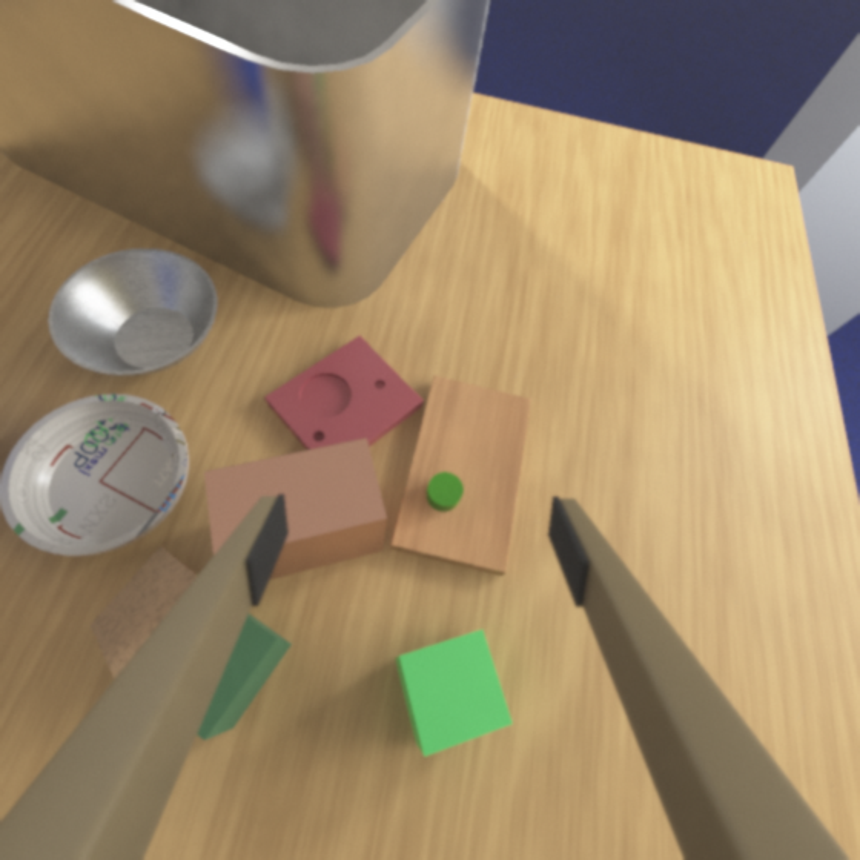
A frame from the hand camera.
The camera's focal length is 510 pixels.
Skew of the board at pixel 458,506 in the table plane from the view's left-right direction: 78 degrees
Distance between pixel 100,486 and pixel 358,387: 18.4 centimeters
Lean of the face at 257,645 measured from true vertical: 89 degrees
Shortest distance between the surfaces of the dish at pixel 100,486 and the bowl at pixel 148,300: 1.3 centimeters
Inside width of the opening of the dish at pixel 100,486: 9.8 centimeters
